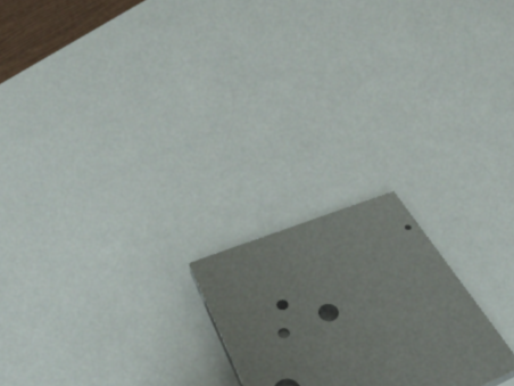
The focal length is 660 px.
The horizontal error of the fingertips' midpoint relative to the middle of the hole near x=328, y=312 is 15 cm.
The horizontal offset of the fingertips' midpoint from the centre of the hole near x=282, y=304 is 15 cm.
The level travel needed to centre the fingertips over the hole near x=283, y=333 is 13 cm.
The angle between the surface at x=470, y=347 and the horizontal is 0°.
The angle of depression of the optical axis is 48°.
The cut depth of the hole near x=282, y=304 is 1 cm.
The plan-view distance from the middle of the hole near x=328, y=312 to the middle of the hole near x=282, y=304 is 3 cm.
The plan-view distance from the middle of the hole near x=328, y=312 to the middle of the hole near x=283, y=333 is 3 cm.
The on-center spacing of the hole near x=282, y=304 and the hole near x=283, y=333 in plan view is 2 cm.
